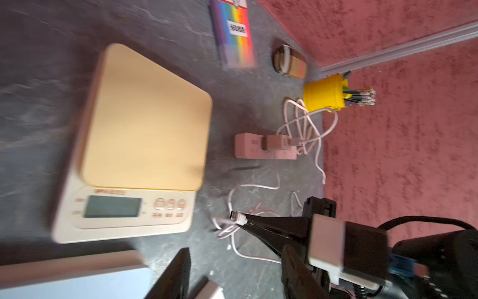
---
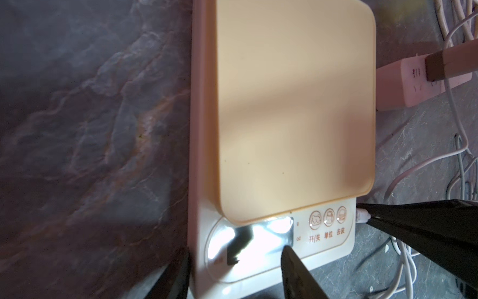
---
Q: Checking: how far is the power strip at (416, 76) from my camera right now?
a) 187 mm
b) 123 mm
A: a
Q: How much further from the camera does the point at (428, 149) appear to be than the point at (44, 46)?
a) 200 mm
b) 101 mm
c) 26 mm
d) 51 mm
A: a
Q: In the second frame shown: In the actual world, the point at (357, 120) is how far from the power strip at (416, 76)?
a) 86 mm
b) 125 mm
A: b
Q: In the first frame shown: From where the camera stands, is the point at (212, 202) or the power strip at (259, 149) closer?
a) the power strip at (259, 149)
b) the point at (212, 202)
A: b
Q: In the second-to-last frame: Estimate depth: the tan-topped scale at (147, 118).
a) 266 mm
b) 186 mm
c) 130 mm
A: b
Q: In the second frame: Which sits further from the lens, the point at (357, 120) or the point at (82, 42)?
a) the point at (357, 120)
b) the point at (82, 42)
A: a
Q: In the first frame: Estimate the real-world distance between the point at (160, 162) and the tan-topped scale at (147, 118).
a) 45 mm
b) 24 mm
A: a
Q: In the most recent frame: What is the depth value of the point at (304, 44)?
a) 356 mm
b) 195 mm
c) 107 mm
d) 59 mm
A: c
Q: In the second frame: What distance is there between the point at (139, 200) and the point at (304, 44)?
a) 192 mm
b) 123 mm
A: b
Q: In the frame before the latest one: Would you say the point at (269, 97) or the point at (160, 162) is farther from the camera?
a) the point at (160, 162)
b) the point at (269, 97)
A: b
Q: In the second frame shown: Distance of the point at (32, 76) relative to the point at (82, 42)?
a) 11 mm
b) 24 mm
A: b
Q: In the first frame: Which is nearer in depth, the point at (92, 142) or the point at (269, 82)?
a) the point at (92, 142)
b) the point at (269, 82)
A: a
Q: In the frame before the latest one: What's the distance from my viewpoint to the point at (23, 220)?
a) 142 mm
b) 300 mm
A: a
